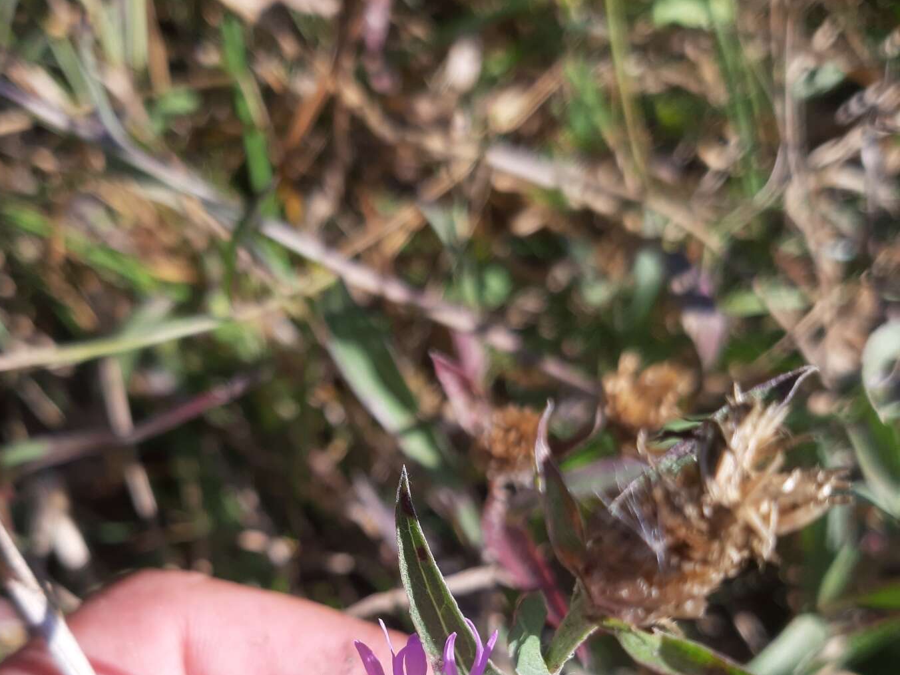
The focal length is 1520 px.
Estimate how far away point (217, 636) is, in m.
0.214
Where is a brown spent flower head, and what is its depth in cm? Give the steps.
Pixel: (701, 517)
Edges: (592, 599), (783, 454)
Apparent size = sqrt((783 - 592)^2 + (599 - 454)^2) = 240 px
Real size ≈ 2.5 cm
Depth = focal length * real size / apparent size = 1520 * 2.5 / 240 = 15.8 cm
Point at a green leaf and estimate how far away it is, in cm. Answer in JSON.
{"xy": [442, 612], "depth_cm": 15.6}
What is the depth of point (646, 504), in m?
0.156
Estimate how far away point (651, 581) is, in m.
0.155
